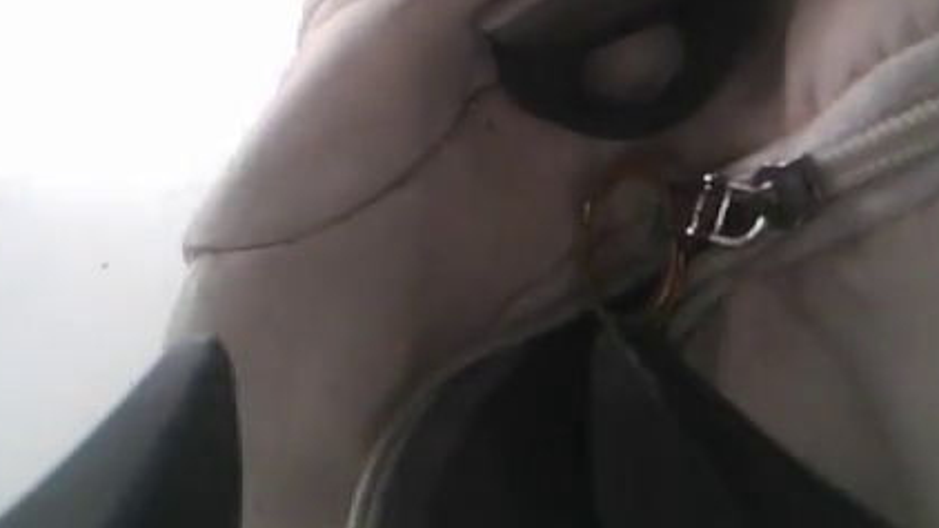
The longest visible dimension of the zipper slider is 0.019 meters.
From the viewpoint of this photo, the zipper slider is 0.159 meters away.
